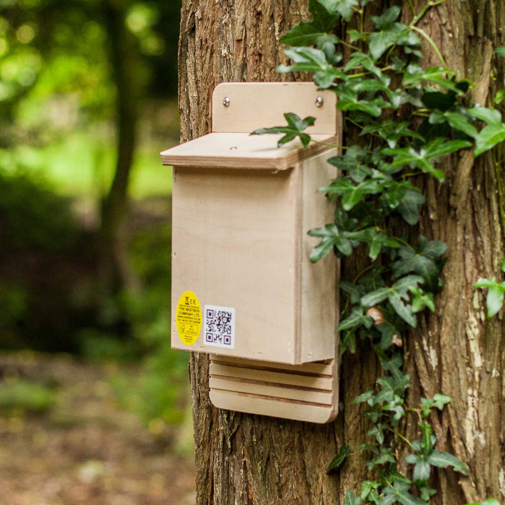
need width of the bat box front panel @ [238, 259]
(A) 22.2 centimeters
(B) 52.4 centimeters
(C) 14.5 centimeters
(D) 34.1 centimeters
C
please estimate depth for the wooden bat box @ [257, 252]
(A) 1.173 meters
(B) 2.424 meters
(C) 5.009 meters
A
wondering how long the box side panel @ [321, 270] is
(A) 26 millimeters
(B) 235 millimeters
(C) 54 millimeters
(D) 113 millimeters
B
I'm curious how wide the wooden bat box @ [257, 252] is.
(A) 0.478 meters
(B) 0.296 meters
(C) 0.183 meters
C
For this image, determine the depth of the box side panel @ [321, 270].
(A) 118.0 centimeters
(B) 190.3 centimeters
A
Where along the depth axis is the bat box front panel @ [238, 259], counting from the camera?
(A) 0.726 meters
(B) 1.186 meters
B
